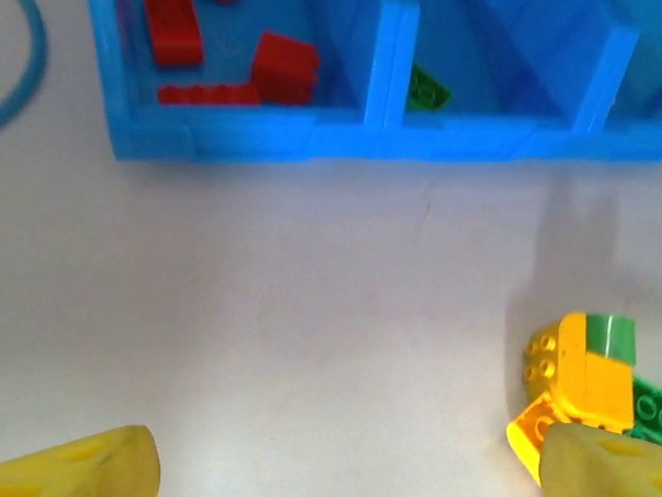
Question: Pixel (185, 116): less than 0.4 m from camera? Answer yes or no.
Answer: Yes.

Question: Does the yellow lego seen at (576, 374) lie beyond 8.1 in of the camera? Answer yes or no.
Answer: Yes.

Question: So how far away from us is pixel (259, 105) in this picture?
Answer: 328 mm.

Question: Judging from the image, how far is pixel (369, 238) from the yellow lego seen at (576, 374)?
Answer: 149 mm.

